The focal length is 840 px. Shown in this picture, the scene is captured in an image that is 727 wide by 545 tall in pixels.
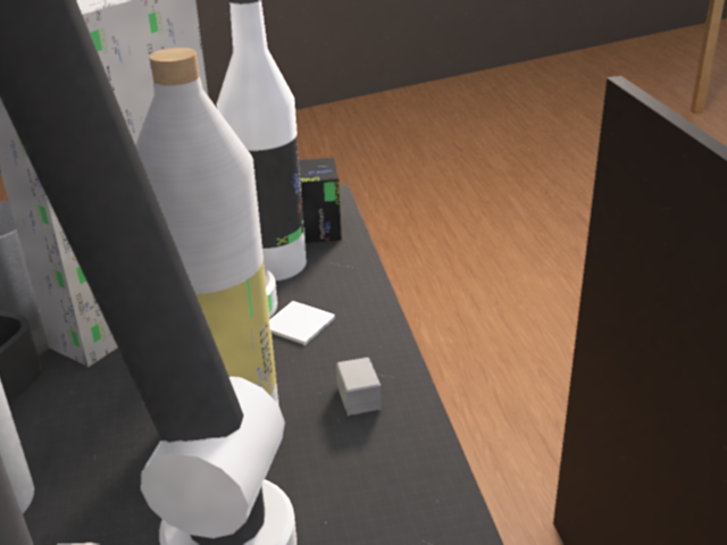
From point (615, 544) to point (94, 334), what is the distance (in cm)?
87.3

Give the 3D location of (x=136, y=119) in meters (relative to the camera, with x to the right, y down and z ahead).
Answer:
(-0.201, -0.135, 0.741)

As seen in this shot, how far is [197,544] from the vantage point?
1.793ft

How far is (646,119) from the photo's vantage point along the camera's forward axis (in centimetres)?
101.7

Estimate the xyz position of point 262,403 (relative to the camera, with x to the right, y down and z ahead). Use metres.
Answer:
(-0.065, 0.085, 0.541)

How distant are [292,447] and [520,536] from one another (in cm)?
95.9

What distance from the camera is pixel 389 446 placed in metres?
0.671

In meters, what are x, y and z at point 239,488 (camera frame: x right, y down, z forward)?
(-0.073, 0.127, 0.491)

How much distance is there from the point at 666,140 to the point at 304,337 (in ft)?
1.622

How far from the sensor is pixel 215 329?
0.602 metres

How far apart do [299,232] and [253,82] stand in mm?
171

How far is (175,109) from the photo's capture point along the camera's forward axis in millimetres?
542

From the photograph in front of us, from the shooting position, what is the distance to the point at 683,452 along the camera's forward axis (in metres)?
1.032

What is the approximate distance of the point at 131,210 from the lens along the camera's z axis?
434 mm

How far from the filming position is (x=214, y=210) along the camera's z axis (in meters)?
0.557

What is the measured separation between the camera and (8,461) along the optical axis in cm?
59.6
